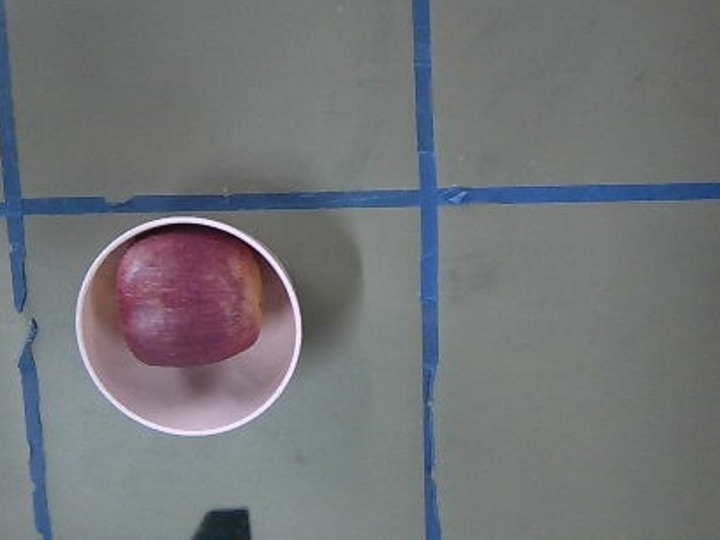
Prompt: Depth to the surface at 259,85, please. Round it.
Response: 47 centimeters.

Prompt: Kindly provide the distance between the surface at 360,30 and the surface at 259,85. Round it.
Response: 6 centimeters.

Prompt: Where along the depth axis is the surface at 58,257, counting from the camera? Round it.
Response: 50 centimeters.

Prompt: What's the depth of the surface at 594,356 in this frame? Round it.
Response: 48 centimeters.

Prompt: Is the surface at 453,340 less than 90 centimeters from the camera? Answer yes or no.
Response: Yes.

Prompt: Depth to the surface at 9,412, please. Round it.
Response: 52 centimeters.

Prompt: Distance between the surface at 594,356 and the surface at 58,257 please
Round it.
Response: 32 centimeters.

